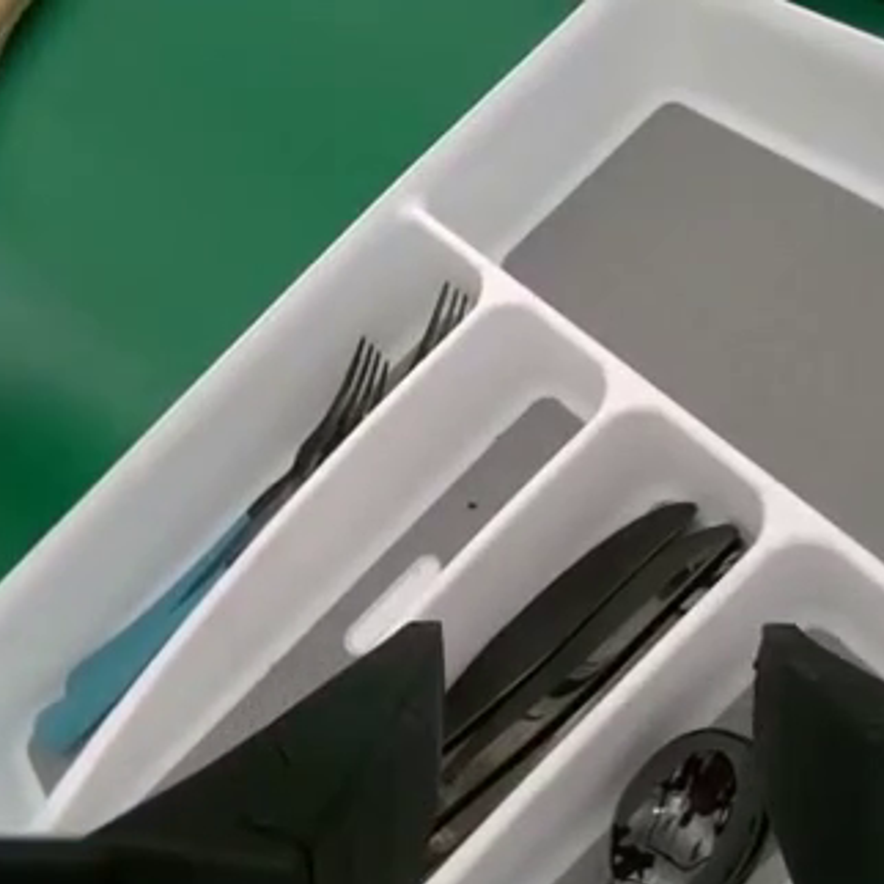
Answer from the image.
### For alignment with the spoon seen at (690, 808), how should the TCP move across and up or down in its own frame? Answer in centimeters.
The alignment correction needed for the spoon seen at (690, 808) in the gripper frame is 3.3cm to the right and 9.3cm down.

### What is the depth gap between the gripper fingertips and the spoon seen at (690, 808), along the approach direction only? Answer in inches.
For the fingertips to be even with the spoon seen at (690, 808), the arm must advance 3.3in.

